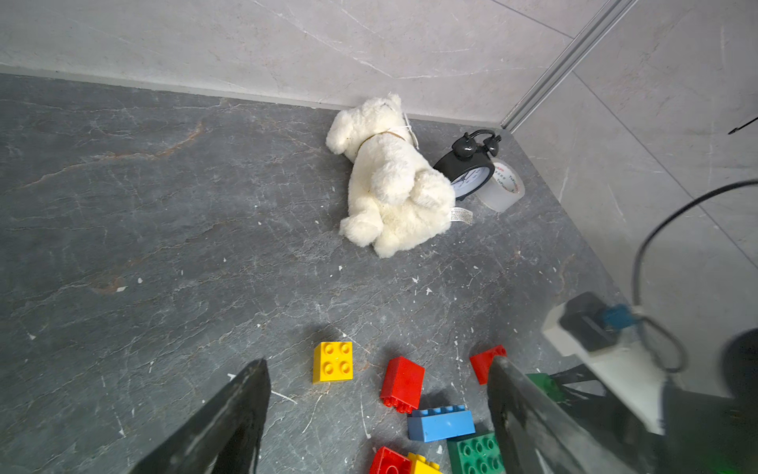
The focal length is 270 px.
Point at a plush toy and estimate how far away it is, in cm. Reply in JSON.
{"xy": [401, 194], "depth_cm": 29.9}
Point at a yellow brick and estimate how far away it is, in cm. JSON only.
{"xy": [333, 354], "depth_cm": 25.5}
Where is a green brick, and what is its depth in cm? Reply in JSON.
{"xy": [475, 451], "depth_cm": 28.5}
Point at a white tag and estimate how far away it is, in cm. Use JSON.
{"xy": [462, 214], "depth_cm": 36.0}
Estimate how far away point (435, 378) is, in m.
0.326
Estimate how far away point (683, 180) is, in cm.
54.2
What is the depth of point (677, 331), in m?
0.573
